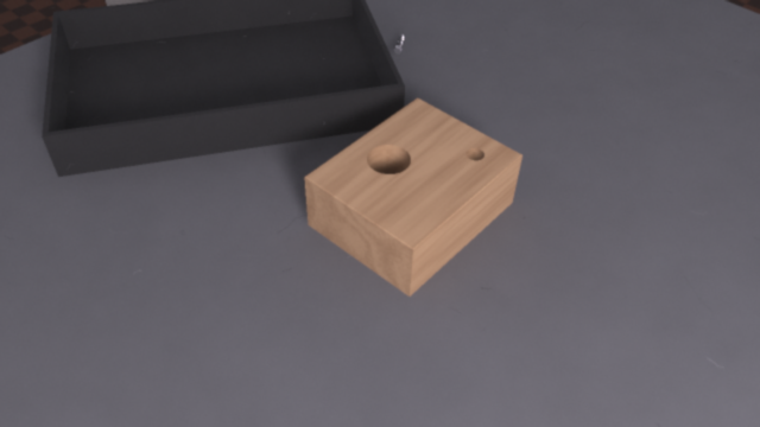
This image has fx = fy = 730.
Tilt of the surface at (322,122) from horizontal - 90°
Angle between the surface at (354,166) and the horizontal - 0°
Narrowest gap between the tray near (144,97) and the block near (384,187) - 2.2 cm
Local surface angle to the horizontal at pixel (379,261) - 90°
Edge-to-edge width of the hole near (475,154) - 1.1 cm
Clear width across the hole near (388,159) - 2.7 cm
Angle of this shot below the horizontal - 46°
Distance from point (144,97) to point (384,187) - 22.1 cm
